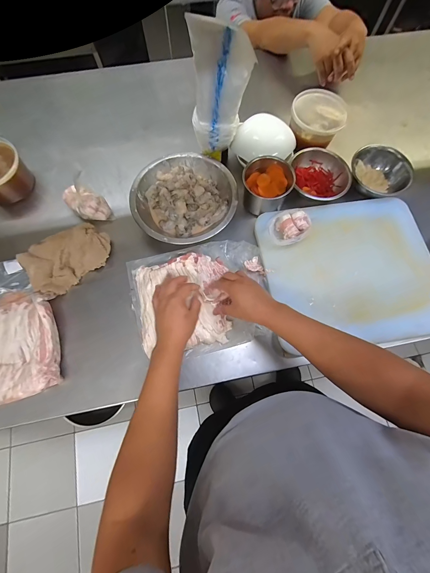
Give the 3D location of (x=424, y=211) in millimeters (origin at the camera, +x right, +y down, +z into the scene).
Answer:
(580, -208, 723)

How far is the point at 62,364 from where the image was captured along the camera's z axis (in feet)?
1.855

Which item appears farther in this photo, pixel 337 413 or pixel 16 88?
pixel 16 88

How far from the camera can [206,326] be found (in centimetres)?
55.8

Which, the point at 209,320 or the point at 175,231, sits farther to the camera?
the point at 175,231

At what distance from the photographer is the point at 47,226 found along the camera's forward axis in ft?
2.375

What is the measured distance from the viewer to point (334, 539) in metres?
0.188

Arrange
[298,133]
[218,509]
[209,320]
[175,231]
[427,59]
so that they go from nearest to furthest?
1. [218,509]
2. [209,320]
3. [175,231]
4. [298,133]
5. [427,59]

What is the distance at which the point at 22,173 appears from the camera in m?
0.707

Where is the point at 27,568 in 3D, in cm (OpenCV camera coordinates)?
(-89.3, 134.0, 124.1)

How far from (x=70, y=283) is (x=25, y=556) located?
1560mm

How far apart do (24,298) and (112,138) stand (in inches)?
20.72

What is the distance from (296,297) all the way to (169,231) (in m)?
0.336

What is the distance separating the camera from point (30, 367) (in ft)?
1.727

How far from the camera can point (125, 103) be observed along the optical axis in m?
0.793

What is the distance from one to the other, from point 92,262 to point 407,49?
1.159 m

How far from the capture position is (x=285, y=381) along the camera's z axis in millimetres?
1280

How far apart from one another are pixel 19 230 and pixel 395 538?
89.7 cm

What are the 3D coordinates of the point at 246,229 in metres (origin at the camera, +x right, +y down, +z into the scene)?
(0.079, -0.144, 0.659)

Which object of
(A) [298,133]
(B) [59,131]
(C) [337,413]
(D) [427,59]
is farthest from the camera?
(D) [427,59]

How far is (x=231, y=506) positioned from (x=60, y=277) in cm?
55.0

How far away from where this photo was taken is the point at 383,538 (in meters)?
0.178

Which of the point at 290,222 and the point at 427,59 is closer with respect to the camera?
the point at 290,222
